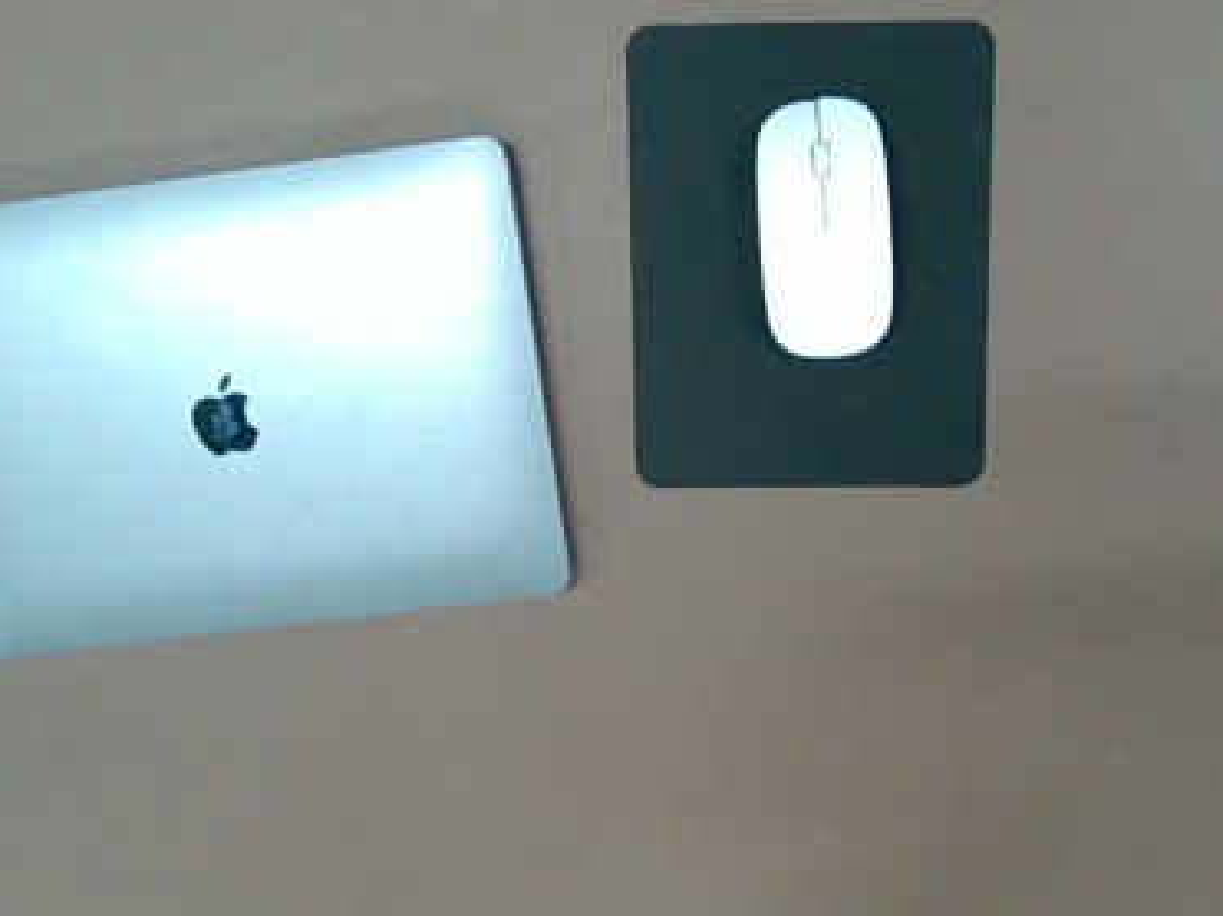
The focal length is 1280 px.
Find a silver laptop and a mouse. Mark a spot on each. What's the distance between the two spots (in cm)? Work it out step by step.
Silver laptop: at (212, 403), depth ~ 59.6 cm
Mouse: at (825, 245), depth ~ 56.5 cm
Offset in the image plane ~ 29.2 cm
Depth offset = 59.6 - 56.5 = 3.1 cm
Total distance = sqrt(offset in the image plane**2 + depth offset**2) = sqrt(29.2**2 + 3.1**2) = 29.4 cm
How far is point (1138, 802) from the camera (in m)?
0.636
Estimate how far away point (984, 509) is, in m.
0.608
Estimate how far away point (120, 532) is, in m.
0.611
